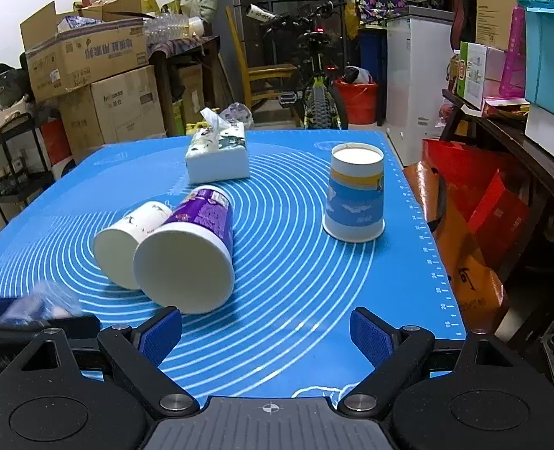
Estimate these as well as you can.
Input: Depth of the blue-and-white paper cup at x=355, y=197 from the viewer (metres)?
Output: 0.290 m
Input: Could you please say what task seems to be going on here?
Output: A black gripper seems to be getting ready to pick up or rearrange the cups on the blue surface.
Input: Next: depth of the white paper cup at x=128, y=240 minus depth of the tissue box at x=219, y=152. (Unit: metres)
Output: -0.181 m
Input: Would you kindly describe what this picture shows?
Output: A black gripper faces a blue surface holding a few cups and a white box with a tissue sticking out, with cardboard boxes, a chair and a bicycle in the cluttered background.
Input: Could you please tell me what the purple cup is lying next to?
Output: The purple cup is lying next to a pale cup that is also on its side.
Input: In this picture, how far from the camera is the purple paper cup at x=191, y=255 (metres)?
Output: 0.221 m
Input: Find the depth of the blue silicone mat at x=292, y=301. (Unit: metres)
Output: 0.255 m
